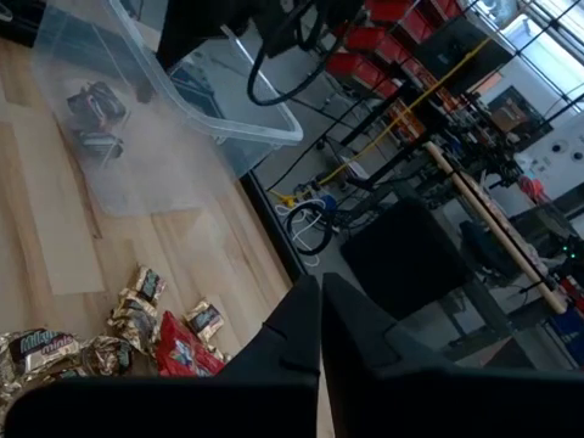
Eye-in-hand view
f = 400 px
[INFO] the spot at column 465, row 335 camera depth: 2.8 m
[INFO] closer to camera (the spot at column 111, row 275 vs the spot at column 365, row 145): the spot at column 111, row 275
[INFO] nearest pick (the spot at column 12, row 307, the spot at column 533, row 67): the spot at column 12, row 307
[INFO] 3D dist the spot at column 207, row 279 to the spot at column 365, row 145: 3.5 m
[INFO] depth of the spot at column 207, row 279: 0.4 m
